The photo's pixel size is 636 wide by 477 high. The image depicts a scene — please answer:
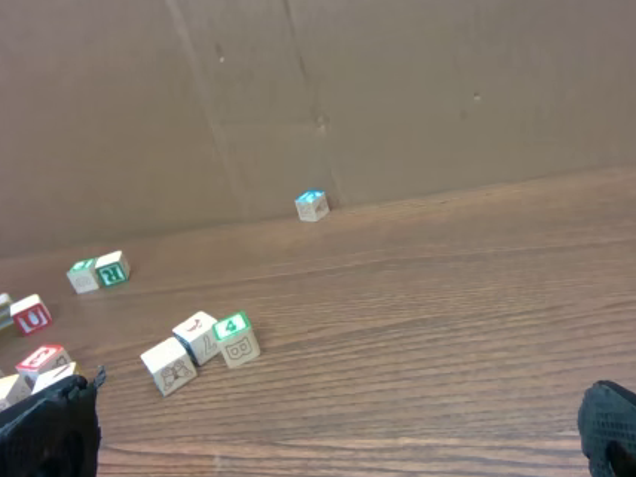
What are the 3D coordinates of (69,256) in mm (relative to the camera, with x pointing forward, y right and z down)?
(760, -377, 27)

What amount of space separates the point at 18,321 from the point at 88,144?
0.277m

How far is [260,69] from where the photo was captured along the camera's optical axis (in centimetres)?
59.1

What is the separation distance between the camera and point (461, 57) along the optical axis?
0.527 metres

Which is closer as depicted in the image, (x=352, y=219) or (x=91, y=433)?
(x=91, y=433)

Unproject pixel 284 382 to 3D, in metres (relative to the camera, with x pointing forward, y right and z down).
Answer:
(0.378, -0.025, 0.111)

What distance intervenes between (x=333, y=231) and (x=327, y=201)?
7.6 centimetres

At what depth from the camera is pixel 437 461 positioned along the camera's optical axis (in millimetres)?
281

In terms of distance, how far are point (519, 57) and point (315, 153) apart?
268 millimetres

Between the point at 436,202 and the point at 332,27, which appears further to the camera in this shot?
the point at 436,202

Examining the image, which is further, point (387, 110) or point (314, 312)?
point (387, 110)

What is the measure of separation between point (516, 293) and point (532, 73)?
27.1cm

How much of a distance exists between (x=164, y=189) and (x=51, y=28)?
24.7 cm

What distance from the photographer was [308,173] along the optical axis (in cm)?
64.3

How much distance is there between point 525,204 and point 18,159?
2.418 ft

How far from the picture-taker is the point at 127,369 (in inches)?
17.78

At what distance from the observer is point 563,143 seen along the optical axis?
1.784 feet

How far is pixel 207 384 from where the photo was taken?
0.403 m

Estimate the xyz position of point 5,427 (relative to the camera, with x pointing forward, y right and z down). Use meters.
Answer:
(0.075, -0.046, 0.028)

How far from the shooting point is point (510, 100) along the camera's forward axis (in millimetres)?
536

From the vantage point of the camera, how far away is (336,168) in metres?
0.631

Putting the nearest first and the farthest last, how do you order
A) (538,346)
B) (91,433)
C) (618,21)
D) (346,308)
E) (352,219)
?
(91,433) → (538,346) → (346,308) → (618,21) → (352,219)

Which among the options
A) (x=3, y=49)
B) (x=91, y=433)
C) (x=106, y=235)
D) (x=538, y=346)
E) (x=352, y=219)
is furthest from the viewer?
(x=106, y=235)
